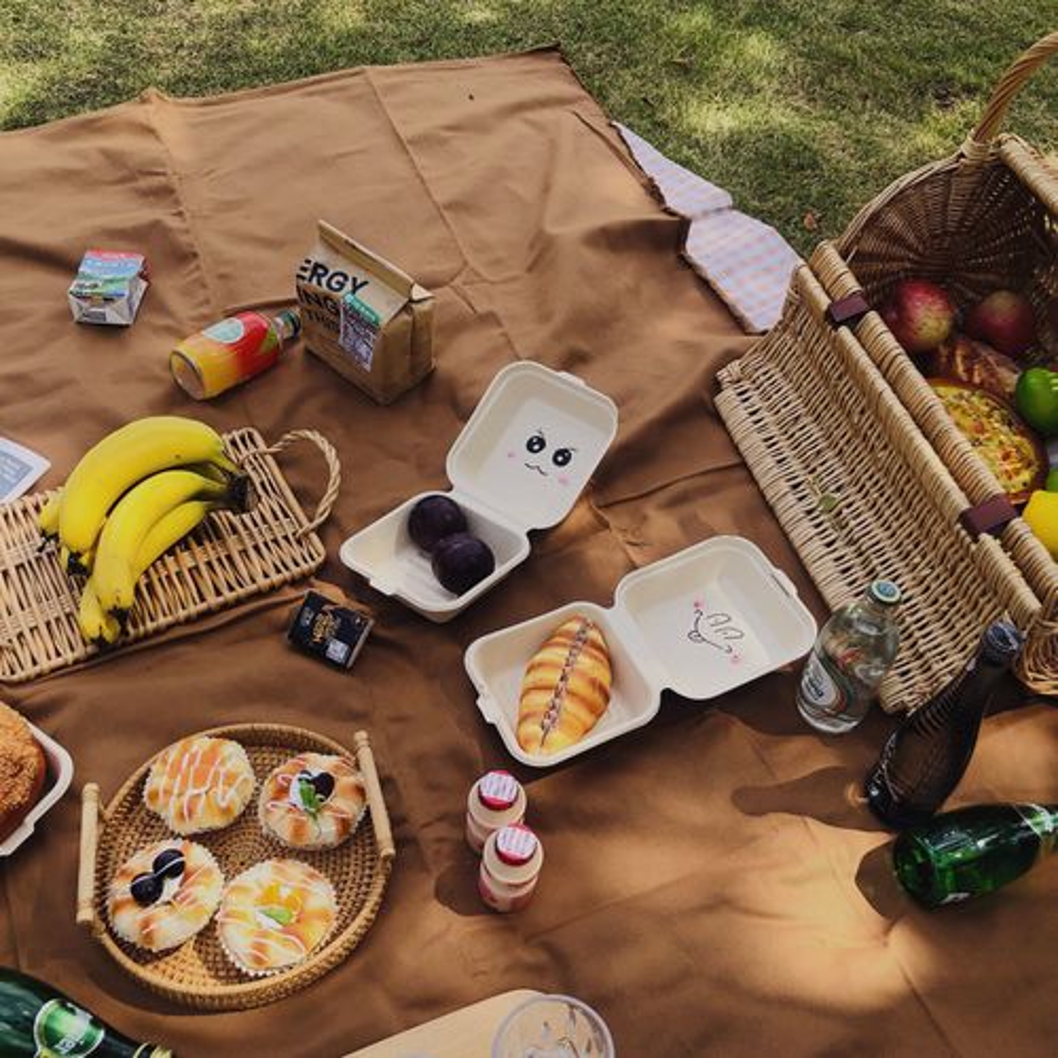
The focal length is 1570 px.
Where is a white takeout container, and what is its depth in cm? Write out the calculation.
Location: (659, 637)
Opposite edges: (481, 697), (794, 595)
Span in pixels = √((794 - 481)² + (697 - 595)²) = 329 px
Real span ≈ 27.6 cm
Distance = focal length · real span / span in pixels = 1570 · 27.6 / 329 = 131.7 cm
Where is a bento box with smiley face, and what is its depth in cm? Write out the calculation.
Location: (498, 483)
Opposite edges: (384, 593), (591, 388)
Span in pixels = √((591 - 384)² + (593 - 388)²) = 291 px
Real span ≈ 26.0 cm
Distance = focal length · real span / span in pixels = 1570 · 26.0 / 291 = 140.3 cm
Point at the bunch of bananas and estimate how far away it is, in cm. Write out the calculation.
Location: (136, 511)
Opposite edges: (79, 625), (204, 424)
Span in pixels = √((204 - 79)² + (625 - 424)²) = 237 px
Real span ≈ 19.7 cm
Distance = focal length · real span / span in pixels = 1570 · 19.7 / 237 = 130.5 cm
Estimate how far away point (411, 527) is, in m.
1.352
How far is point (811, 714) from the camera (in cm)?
129.1
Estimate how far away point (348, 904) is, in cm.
116.0
